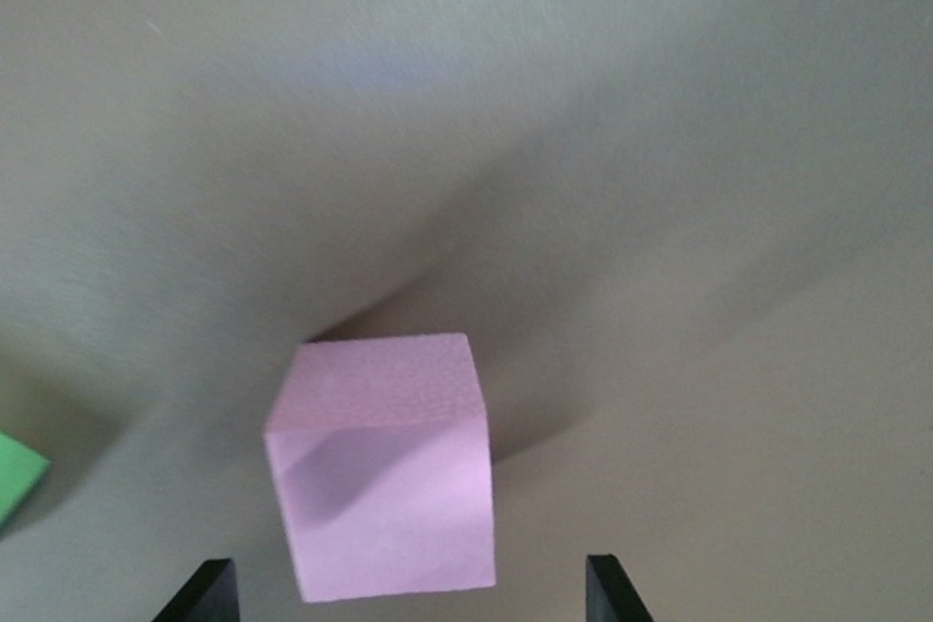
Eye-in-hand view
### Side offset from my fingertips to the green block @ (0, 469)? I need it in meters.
Should be 0.150 m to the left.

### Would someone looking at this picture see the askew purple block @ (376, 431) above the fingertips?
Yes.

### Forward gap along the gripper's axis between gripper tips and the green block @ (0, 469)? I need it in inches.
About 1.9 in.

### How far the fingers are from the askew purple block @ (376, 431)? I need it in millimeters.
About 43 mm straight-line.

